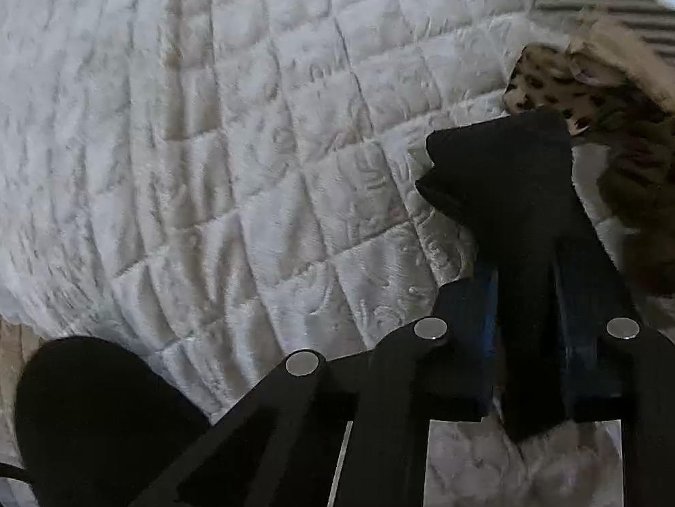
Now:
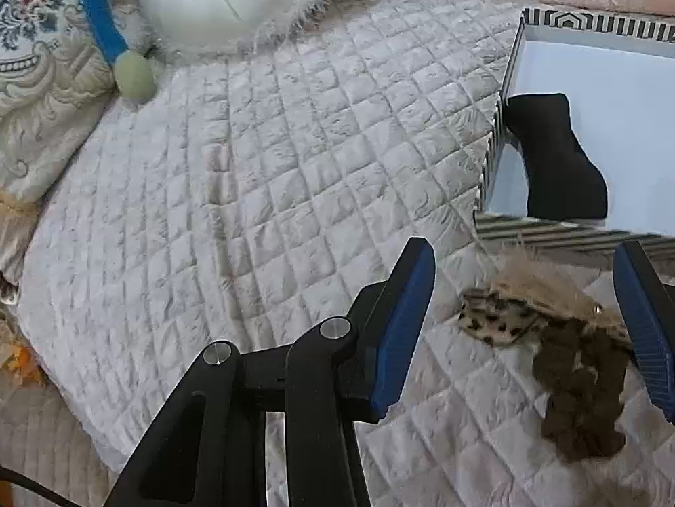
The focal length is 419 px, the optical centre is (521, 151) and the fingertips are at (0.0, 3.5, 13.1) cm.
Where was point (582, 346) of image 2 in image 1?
[674, 156]
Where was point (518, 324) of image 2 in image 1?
[589, 112]
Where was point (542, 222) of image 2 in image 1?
out of view
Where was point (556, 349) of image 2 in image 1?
[647, 148]
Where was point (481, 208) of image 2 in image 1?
out of view
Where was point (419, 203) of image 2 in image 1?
out of view
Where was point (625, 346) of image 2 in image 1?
out of view
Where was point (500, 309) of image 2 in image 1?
[577, 79]
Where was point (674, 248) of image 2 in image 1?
out of view
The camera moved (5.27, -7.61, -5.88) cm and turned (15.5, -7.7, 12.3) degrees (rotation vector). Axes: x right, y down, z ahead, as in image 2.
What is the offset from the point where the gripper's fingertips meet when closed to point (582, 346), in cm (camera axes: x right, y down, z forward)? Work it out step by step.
In image 1: (674, 156)
Lens distortion: large, but it has little effect on this depth
With the camera's turn undone = (674, 156) rotated by (-15.5, 7.7, -12.3) degrees = (757, 233)
Disparity in x = 757 − 582 = 175 px
Pixels from centre = 757 − 521 = 236 px
Depth = (focal length × move right − pixels from centre × move ahead) ÷ disparity = (419 × 5.27 − 236 × (-5.88)) ÷ 175 = (2208.13 − (-1387.68)) ÷ 175 = 3595.81 ÷ 175 = 20.5 cm
Right of the camera ≈ 3.3 cm
Down from the camera ≈ 10.3 cm
From the fingertips = (right, down, depth) − fingertips = (3.3, 10.3, 20.5) − (0.0, 3.5, 13.1) = (3.3, 6.8, 7.4) cm
Is that point where the fingertips would close? no
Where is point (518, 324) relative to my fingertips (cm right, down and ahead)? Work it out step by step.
In image 1: (589, 112)
Lens distortion: small
With the camera's turn undone = (589, 112) rotated by (-15.5, 7.7, -12.3) degrees = (651, 206)
Disparity in x = 651 − 518 = 133 px
Pixels from centre = 651 − 521 = 130 px
Depth = (focal length × move right − pixels from centre × move ahead) ÷ disparity = (419 × 5.27 − 130 × (-5.88)) ÷ 133 = (2208.13 − (-764.4)) ÷ 133 = 2972.53 ÷ 133 = 22.3 cm
Right of the camera ≈ -0.2 cm
Down from the camera ≈ 9.7 cm
From the fingertips = (right, down, depth) − fingertips = (-0.2, 9.7, 22.3) − (0.0, 3.5, 13.1) = (-0.2, 6.2, 9.2) cm
Is that point where the fingertips would close? no
